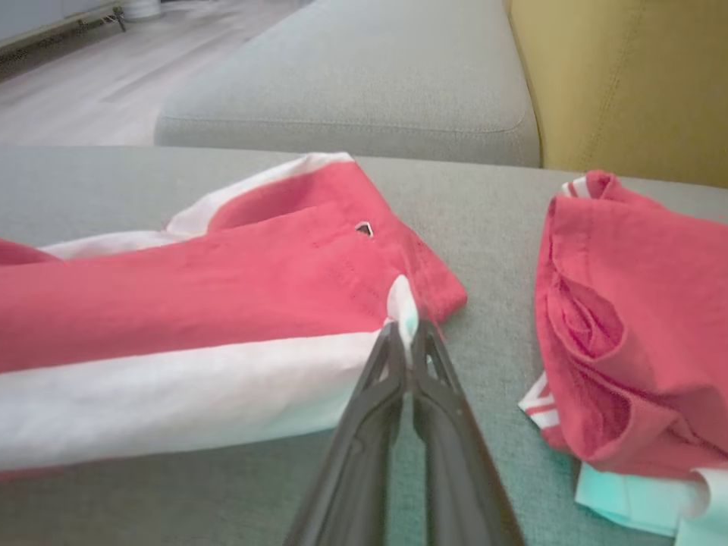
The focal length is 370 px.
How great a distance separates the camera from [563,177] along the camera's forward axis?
303 mm

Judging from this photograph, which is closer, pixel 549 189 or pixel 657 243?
pixel 657 243

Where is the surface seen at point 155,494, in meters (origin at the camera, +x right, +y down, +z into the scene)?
(-0.077, 0.082, 0.139)

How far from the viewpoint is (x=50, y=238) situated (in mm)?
267

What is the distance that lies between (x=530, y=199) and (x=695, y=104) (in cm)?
23.3

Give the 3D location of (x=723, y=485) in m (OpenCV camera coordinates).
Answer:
(0.116, 0.069, 0.101)

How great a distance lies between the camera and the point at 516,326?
0.580 feet

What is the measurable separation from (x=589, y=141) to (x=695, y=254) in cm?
30.9

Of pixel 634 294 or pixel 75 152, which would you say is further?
pixel 75 152

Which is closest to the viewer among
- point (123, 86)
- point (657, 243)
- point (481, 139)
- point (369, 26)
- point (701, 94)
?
point (657, 243)

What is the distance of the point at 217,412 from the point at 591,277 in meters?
0.158

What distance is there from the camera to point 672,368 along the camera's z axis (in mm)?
114

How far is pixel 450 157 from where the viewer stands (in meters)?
0.481

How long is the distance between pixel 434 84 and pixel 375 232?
412 millimetres

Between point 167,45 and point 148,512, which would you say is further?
point 167,45

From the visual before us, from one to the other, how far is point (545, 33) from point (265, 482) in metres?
0.706

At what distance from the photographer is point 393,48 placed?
0.620m

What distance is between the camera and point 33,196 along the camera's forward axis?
317 mm

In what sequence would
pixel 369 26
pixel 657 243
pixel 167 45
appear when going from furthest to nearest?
pixel 167 45 > pixel 369 26 > pixel 657 243

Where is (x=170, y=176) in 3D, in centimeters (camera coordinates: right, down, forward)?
(-15.6, -7.8, 32.6)

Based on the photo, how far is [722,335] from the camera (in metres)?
0.133

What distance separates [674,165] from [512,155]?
0.180m

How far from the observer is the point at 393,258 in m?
0.178
